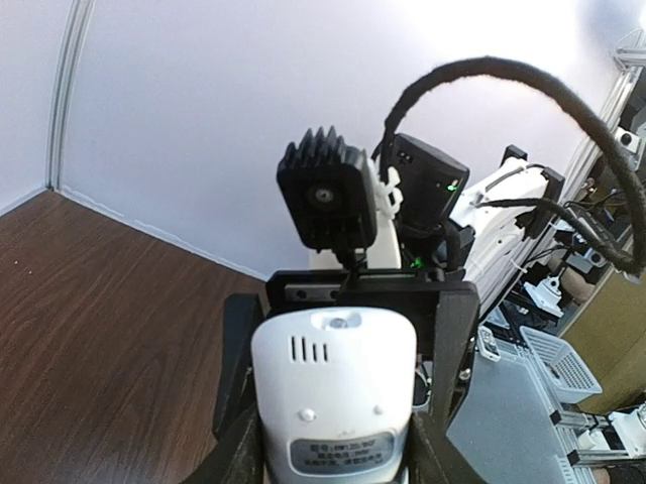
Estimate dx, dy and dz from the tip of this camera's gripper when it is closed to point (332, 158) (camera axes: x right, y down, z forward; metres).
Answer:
(-0.001, -0.088, 0.032)

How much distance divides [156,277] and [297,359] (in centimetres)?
50.8

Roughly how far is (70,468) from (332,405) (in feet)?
1.144

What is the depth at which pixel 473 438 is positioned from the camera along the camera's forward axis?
484 mm

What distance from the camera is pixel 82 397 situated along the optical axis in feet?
0.956

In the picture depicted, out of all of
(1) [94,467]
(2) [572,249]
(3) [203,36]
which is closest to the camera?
(1) [94,467]

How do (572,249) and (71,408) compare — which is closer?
(71,408)

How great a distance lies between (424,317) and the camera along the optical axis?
0.167m

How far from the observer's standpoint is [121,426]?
11.51 inches

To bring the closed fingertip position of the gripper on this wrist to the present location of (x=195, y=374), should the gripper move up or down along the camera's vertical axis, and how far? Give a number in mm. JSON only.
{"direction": "down", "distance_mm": 105}

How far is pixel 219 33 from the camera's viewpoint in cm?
48.1

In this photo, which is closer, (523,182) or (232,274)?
(523,182)

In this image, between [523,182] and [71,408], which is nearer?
[71,408]

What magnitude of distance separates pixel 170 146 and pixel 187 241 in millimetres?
201

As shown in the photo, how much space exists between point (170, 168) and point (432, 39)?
1.760 feet

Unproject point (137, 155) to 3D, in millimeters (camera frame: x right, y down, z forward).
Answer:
(-387, -193, 586)

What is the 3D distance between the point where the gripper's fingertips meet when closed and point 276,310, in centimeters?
11.1

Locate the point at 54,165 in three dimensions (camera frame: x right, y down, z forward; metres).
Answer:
(-0.623, -0.195, 0.571)

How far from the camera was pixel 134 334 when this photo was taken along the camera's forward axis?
0.400 metres

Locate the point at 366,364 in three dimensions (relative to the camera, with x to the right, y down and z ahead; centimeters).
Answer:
(0.9, 2.7, 8.0)

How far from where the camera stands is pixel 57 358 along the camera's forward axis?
309 millimetres

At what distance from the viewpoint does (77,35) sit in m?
0.452

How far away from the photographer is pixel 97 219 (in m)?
0.547

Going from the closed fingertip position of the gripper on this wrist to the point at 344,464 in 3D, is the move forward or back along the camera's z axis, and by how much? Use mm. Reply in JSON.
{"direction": "back", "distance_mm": 19}

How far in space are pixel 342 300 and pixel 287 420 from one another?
0.329ft

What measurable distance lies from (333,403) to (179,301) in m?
0.478

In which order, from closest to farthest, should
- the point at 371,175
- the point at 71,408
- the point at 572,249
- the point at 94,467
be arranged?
the point at 371,175 < the point at 94,467 < the point at 71,408 < the point at 572,249
